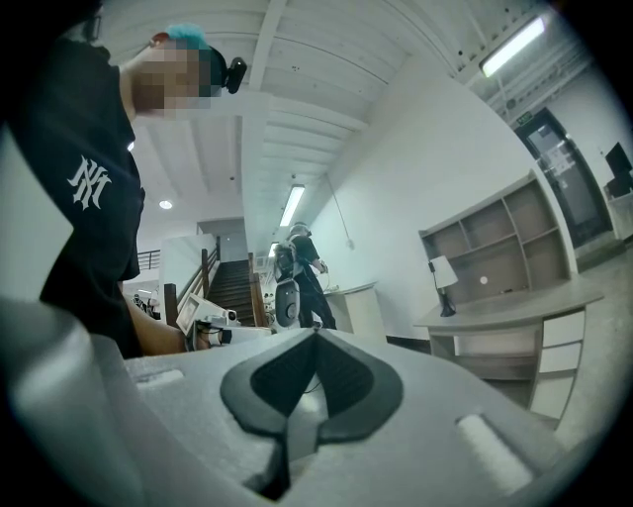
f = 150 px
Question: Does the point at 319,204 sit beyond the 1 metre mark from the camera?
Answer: yes

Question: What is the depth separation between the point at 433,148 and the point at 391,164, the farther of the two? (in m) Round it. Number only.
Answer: 0.4

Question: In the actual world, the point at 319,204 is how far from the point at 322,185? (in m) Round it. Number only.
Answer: 0.3

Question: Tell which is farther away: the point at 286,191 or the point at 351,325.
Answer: point at 286,191

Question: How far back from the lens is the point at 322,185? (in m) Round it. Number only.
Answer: 2.4

